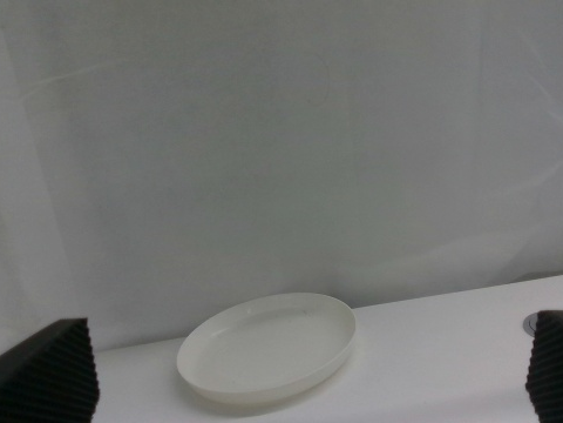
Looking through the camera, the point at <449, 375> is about 45.1 centimetres away.
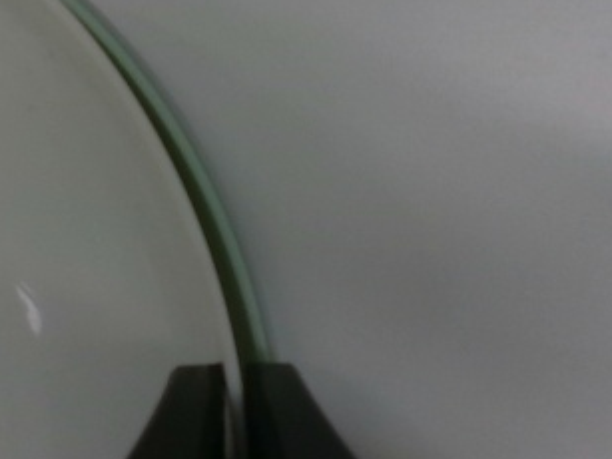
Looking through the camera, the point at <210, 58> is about 13.8 centimetres away.
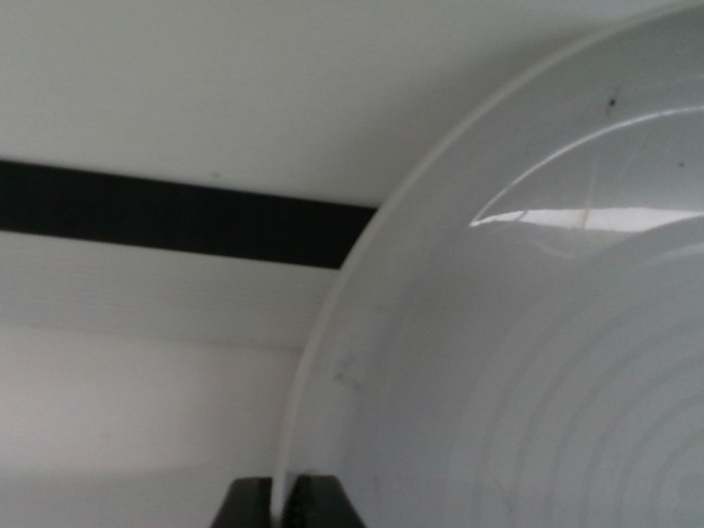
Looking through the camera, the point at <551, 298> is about 14.9 centimetres away.
